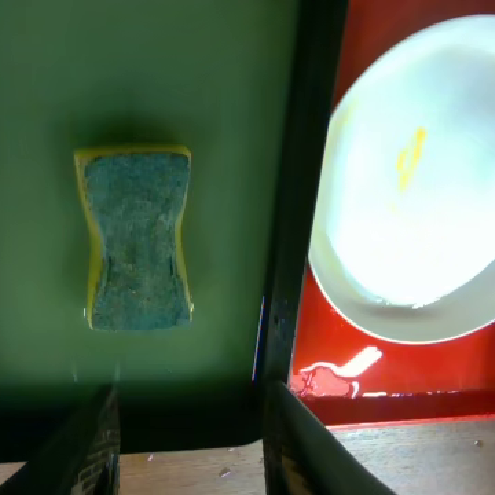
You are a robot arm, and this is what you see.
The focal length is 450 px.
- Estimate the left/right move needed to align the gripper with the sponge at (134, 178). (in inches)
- 1.1 in to the left.
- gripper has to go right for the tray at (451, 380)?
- Yes.
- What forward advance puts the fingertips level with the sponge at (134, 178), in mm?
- 132 mm.
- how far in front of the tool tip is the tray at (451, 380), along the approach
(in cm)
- 17.6 cm.
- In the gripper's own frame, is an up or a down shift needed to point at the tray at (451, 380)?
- Down.
